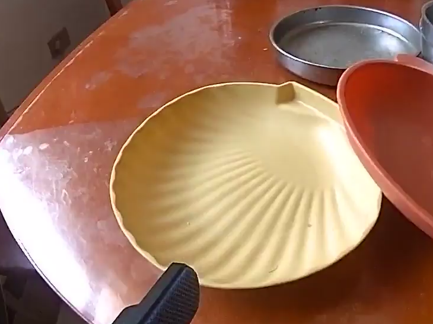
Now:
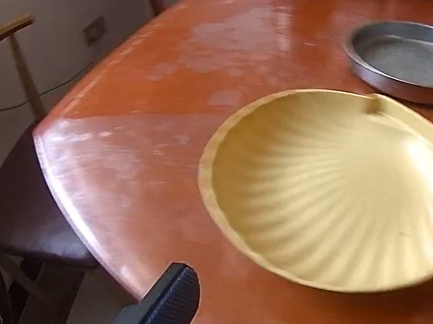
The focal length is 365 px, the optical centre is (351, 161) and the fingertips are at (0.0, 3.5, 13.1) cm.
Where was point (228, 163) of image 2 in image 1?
[135, 165]
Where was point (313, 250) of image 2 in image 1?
[211, 246]
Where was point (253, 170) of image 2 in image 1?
[162, 170]
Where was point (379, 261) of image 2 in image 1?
[277, 254]
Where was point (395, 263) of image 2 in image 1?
[292, 256]
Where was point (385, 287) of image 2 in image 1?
[275, 282]
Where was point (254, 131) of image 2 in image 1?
[166, 131]
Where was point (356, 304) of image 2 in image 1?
[255, 298]
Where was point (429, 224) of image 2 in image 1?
[335, 213]
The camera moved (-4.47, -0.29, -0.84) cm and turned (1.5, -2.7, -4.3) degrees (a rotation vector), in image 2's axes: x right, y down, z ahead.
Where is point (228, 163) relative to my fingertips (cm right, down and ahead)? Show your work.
In image 1: (135, 165)
Lens distortion: too large to triangulate
Depth ≈ 20.1 cm
Right of the camera ≈ -7.0 cm
Down from the camera ≈ 0.1 cm
Offset = (right, down, depth) - fingertips = (-7.0, 0.1, 20.1) - (0.0, 3.5, 13.1) = (-7.0, -3.4, 7.0) cm
Between the fingers? no
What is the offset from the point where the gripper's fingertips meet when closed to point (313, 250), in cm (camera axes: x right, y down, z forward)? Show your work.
In image 1: (211, 246)
Lens distortion: too large to triangulate
Depth ≈ 17.9 cm
Right of the camera = (x - centre x) · depth / focal length = (313 - 351) · 17.9 / 365 = -1.9 cm
Down from the camera = (y - centre y) · depth / focal length = (250 - 161) · 17.9 / 365 = 4.4 cm
Offset = (right, down, depth) - fingertips = (-1.9, 4.4, 17.9) - (0.0, 3.5, 13.1) = (-1.9, 0.9, 4.8) cm
Between the fingers? no
